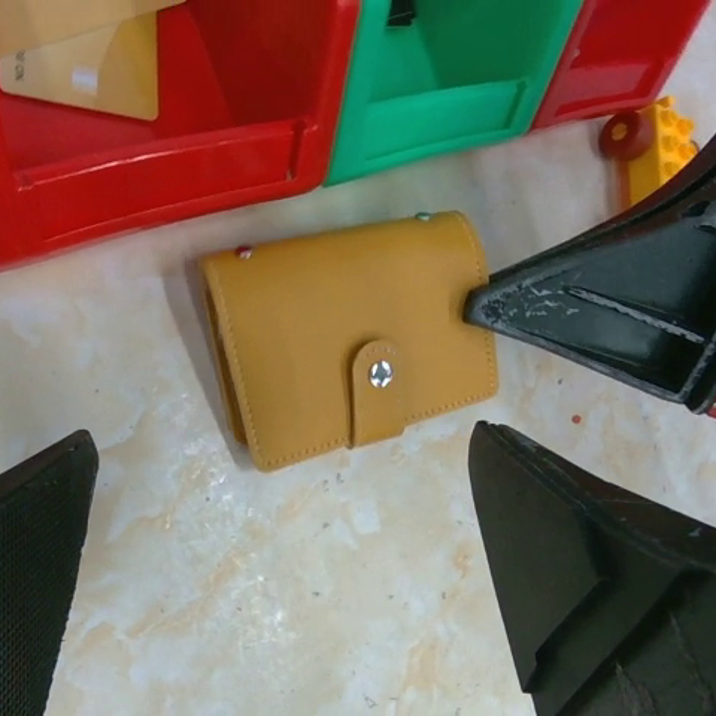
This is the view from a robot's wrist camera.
Input: From the camera's view, if a tape measure were pulled out from the gripper to reach the toy, which way would it extend, right or left?
Output: Right
Input: If the toy started tipping sideways toward the beige credit card at (x=90, y=70), which side of the toy, left or right as the camera sees it, would need a brace?
Output: Left
Input: Using a heat-style depth colormap where near is light and far is dark, would the toy or the beige credit card at (x=90, y=70) be the darker patch? Answer the beige credit card at (x=90, y=70) or the toy.
Output: The toy
Input: To touch the beige credit card at (x=90, y=70), would the camera have to travel farther than the toy is from it?
Output: No
Input: If the gripper moved right, as seen from its wrist camera, would that carry it toward the beige credit card at (x=90, y=70)?
Output: No
